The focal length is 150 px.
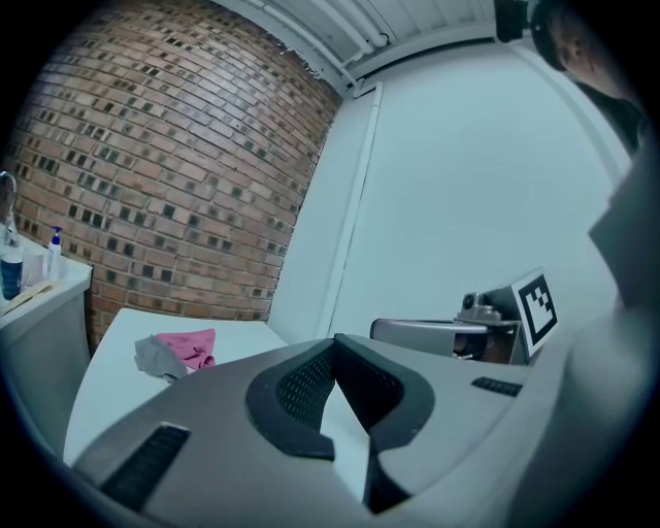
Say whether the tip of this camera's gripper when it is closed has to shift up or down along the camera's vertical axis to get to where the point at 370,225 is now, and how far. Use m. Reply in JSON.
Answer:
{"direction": "up", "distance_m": 0.187}

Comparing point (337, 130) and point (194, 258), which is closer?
point (194, 258)

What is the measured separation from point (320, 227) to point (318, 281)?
0.800 ft

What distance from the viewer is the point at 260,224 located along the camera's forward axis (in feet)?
2.296

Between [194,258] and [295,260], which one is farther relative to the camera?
[295,260]

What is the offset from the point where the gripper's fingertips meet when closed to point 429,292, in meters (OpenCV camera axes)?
(0.240, 0.017, 0.241)

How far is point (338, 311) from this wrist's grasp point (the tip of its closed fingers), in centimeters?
41.1

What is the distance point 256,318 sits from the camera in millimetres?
736

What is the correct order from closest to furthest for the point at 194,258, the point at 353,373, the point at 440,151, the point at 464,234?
the point at 353,373 → the point at 464,234 → the point at 440,151 → the point at 194,258

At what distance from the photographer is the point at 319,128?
33.12 inches

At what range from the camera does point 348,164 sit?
0.671m

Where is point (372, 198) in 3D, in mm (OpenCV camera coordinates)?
(153, -242, 536)

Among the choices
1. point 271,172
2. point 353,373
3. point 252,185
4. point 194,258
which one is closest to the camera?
point 353,373

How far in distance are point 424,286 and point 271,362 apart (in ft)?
1.307

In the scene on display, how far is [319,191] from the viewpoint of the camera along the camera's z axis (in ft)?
2.517

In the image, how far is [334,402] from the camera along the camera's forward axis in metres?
0.350

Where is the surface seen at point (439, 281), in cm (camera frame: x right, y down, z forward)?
(27.1, 4.2, 34.1)

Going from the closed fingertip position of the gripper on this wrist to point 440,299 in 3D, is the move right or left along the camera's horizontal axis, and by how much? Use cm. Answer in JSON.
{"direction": "right", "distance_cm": 25.9}

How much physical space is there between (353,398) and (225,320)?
29.95 inches

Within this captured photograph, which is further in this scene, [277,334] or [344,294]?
[277,334]

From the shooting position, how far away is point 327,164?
79.5 centimetres

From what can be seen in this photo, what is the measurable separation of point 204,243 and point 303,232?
0.450m

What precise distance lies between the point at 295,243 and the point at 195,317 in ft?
1.896

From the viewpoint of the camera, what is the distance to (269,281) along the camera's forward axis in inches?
30.47

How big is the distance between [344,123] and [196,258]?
3.743ft

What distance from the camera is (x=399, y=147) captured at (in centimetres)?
50.9

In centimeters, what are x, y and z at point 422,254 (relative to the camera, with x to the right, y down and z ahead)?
(24.6, -2.7, 38.5)
